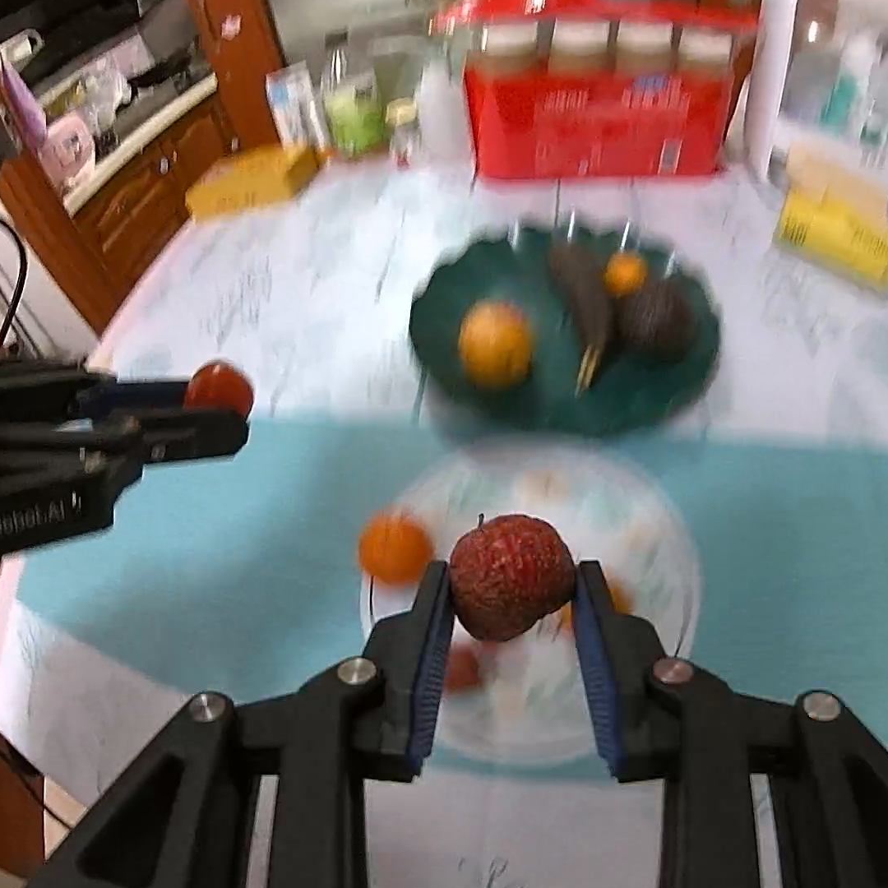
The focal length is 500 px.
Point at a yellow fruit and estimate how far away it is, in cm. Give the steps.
Location: (493, 332)
Opposite edges: (496, 301), (496, 389)
Apparent span = 389 - 301 = 88 px
True span ≈ 6.1 cm
Distance from the camera = focal length · true span / apparent span = 500 · 6.1 / 88 = 34.7 cm
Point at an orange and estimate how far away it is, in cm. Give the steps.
Location: (393, 540)
Opposite edges: (375, 580), (413, 517)
Apparent span = √((413 - 375)² + (580 - 517)²) = 74 px
True span ≈ 4.2 cm
Distance from the camera = focal length · true span / apparent span = 500 · 4.2 / 74 = 28.4 cm
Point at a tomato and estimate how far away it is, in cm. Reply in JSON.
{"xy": [219, 385], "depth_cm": 15.2}
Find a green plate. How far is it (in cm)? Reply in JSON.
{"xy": [635, 392], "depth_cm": 34.7}
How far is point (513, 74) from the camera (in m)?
0.39
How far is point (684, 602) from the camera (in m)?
0.28
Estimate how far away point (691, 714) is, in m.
0.06
